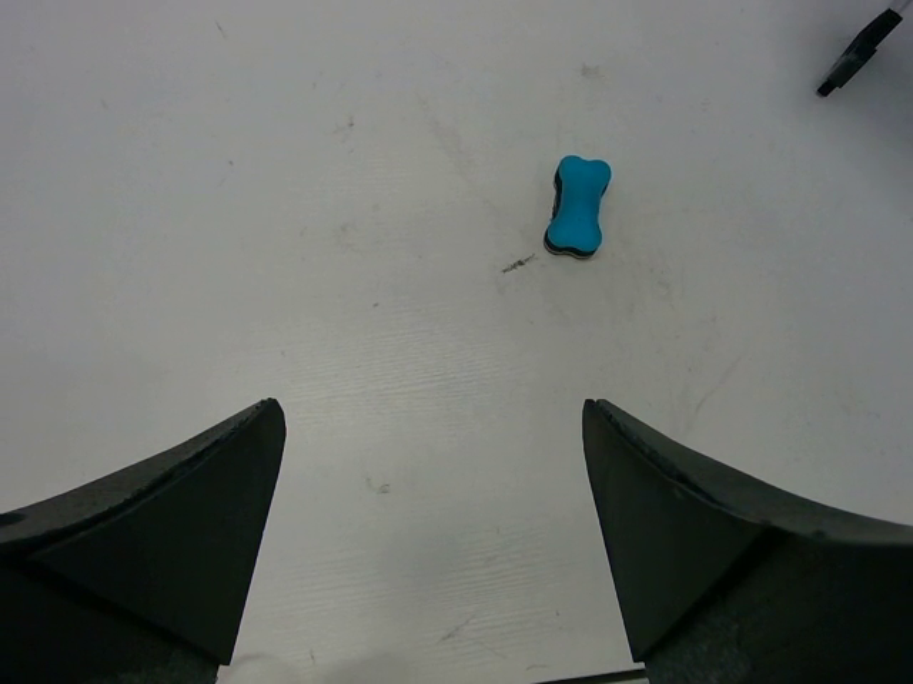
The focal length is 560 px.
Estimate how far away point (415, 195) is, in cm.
42.1
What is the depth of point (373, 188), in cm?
42.2
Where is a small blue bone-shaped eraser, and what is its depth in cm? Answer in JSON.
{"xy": [581, 181], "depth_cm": 40.2}
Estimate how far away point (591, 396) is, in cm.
39.8
